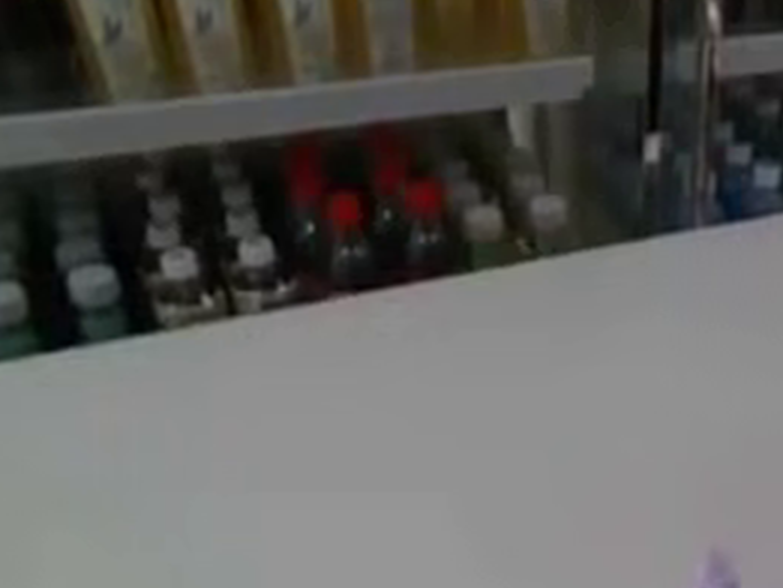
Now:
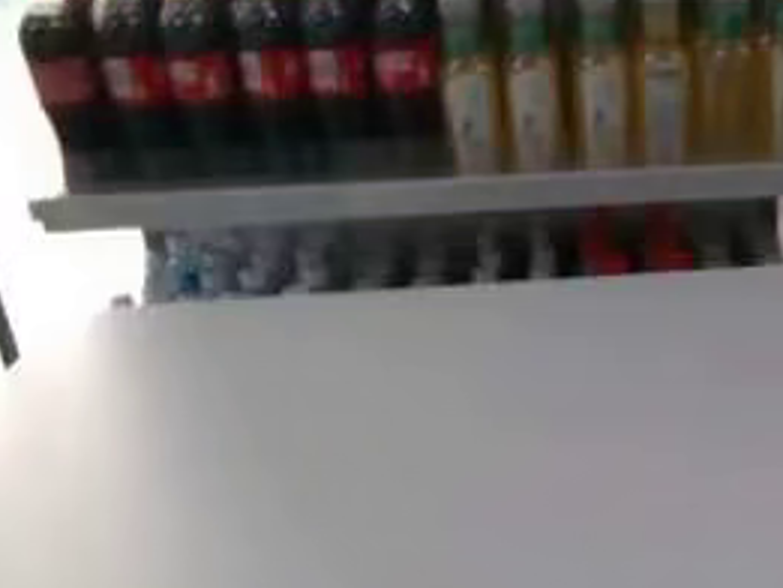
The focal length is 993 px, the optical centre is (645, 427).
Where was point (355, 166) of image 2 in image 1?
out of view
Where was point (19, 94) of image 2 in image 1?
out of view
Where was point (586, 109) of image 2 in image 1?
[281, 1]
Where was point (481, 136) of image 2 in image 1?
[133, 43]
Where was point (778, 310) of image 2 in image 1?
[722, 315]
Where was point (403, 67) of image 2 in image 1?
out of view
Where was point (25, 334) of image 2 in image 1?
out of view
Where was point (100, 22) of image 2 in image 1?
out of view
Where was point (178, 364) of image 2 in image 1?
out of view
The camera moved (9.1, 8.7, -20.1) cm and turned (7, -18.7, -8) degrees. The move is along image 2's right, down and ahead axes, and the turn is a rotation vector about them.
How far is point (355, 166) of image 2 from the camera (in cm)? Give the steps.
In image 1: out of view, so can't triangulate
Estimated depth ≈ 110.6 cm
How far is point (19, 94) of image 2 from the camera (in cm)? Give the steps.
In image 1: out of view, so can't triangulate
Estimated depth ≈ 151.7 cm
